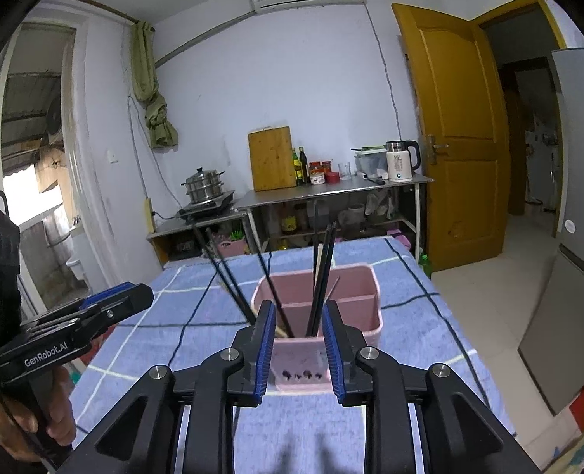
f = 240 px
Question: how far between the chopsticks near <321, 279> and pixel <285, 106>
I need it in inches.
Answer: Approx. 65.4 in.

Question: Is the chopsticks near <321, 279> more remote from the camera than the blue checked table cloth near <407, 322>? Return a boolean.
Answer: False

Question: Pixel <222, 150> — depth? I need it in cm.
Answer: Approx. 168.3 cm.

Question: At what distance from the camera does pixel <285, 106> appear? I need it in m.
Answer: Approx. 1.545 m.

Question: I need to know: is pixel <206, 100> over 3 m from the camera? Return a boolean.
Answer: False

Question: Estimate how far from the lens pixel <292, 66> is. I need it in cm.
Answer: Approx. 142.3 cm.

